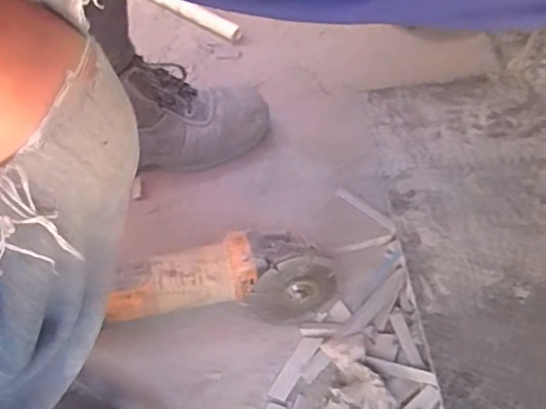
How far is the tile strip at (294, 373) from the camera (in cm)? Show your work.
Edge pixels: (314, 337), (274, 401)
Real span ≈ 8.3 cm
Span in pixels = √((314 - 274)² + (401 - 337)²) = 75 px
Focal length ≈ 590 px
Depth = focal length · real span / span in pixels = 590 · 8.3 / 75 = 65.3 cm
